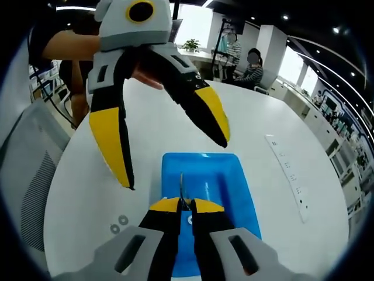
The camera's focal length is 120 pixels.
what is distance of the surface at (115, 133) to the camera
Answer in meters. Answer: About 0.065 meters
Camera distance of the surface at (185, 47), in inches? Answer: About 92.9 inches
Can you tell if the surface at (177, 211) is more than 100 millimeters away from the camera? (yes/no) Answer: No
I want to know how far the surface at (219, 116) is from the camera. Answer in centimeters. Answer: About 9.1 centimeters
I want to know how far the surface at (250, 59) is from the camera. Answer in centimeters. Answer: About 143.2 centimeters
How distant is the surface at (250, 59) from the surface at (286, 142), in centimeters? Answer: About 182.8 centimeters
